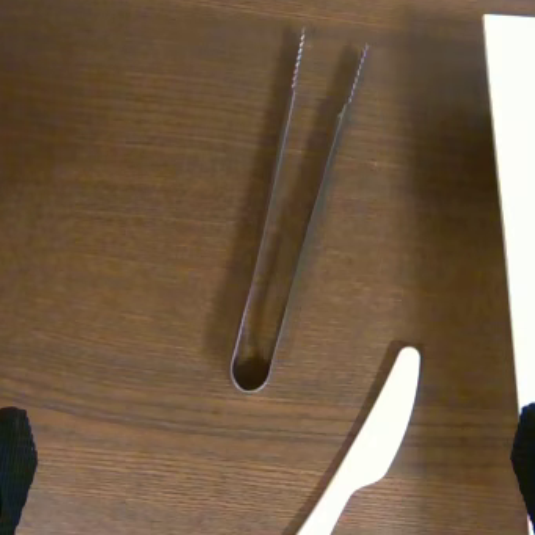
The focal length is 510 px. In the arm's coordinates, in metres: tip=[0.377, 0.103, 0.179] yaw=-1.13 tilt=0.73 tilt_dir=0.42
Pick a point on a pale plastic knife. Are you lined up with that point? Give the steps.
Pale plastic knife: pixel (378, 441)
Where the gripper would land if it went straight down: (267, 409)
Gap right in the image ~ 0.060 m
Gap up in the image ~ -0.015 m
Image right, in the arm's axes = (cos(yaw), sin(yaw)) = (cos(-1.13), sin(-1.13)) = (0.427, -0.904)
Image up, in the arm's axes = (-sin(yaw), cos(yaw)) = (0.904, 0.427)
Move = gap right * image right + gap up * image up = 0.060 * (0.427, -0.904) + (-0.015) * (0.904, 0.427) = (0.012, -0.061) m
Target = tip + move = (0.377, 0.103) + (0.012, -0.061) = (0.389, 0.042) m
Distance to move = sqrt(0.012**2 + (-0.061)**2) = 0.062 m
Lined up (within 0.02 m)? 0.062 >= 0.02, so no
